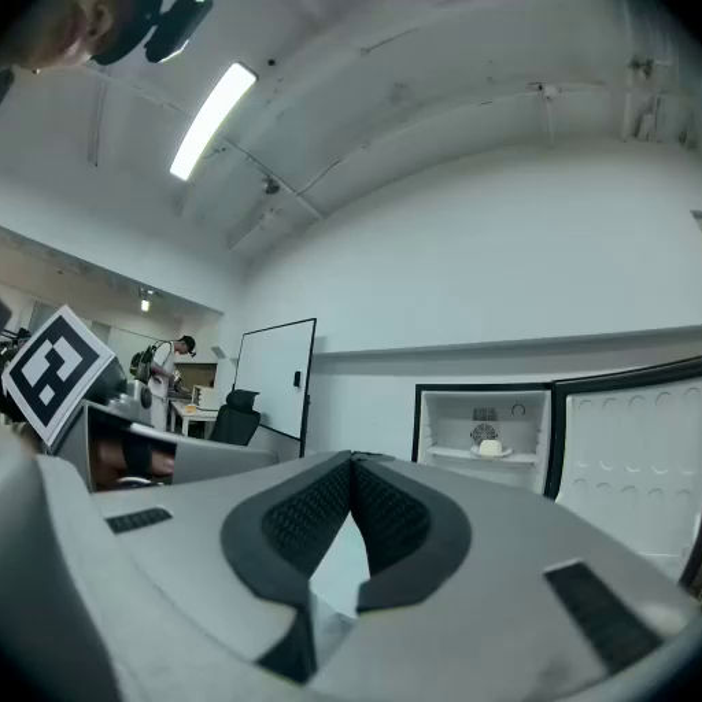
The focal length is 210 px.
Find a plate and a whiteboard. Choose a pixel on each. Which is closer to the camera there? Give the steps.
Plate: at (476, 450), depth ~ 53.6 cm
Whiteboard: at (274, 354), depth ~ 170.7 cm
Depths: 53.6 < 170.7
Closer to the camera: plate
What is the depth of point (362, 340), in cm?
137.6
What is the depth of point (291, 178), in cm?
168.4
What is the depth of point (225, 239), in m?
2.723
